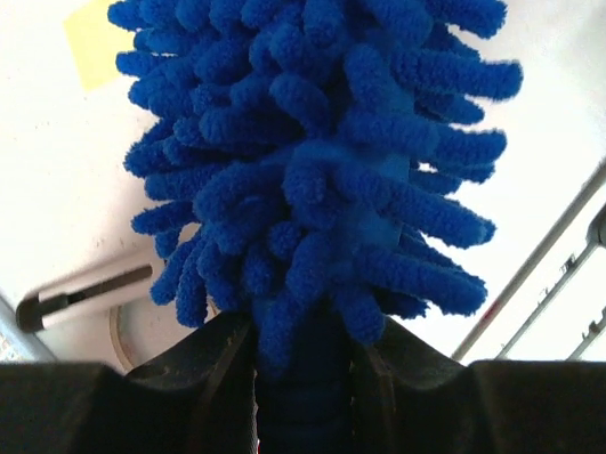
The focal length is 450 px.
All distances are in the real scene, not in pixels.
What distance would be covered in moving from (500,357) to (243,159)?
0.708 ft

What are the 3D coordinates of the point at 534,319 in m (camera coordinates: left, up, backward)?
(-0.129, -0.052, -0.246)

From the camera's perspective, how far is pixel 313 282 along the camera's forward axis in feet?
0.302

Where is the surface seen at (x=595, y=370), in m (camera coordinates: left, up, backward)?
(-0.023, -0.011, -0.034)

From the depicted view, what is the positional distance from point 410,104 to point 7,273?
36.3cm

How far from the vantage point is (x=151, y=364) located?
7.9 centimetres

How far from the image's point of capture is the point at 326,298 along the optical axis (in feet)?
0.328

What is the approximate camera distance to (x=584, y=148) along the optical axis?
0.233m

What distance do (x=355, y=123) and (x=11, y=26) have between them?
0.350m

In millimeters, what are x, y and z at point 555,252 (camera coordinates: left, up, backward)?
(-138, -14, -241)

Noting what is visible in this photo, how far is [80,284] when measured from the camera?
1.021ft

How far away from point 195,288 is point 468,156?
0.070m

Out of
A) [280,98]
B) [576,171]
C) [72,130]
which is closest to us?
[280,98]

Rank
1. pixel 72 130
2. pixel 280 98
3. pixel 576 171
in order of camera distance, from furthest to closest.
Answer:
pixel 72 130 > pixel 576 171 > pixel 280 98

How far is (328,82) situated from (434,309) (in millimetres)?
200

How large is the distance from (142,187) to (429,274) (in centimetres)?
25.9

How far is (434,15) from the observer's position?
0.319ft

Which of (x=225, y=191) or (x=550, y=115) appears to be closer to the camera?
(x=225, y=191)

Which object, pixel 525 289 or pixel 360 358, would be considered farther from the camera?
pixel 525 289

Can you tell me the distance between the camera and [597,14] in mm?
227

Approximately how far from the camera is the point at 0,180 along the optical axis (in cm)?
34.3

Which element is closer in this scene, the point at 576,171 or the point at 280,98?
the point at 280,98

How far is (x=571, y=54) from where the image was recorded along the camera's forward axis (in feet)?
0.761
